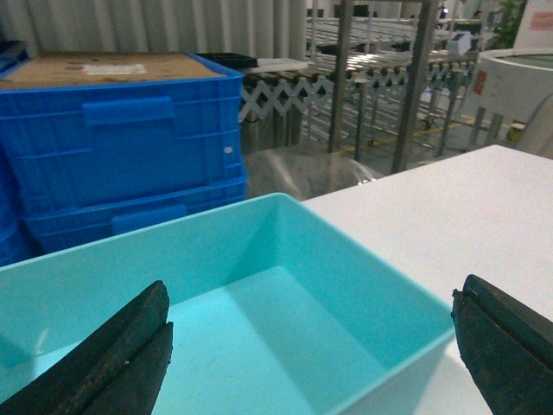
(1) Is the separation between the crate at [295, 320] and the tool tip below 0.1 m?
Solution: No.
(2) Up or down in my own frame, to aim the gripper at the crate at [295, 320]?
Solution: Down.
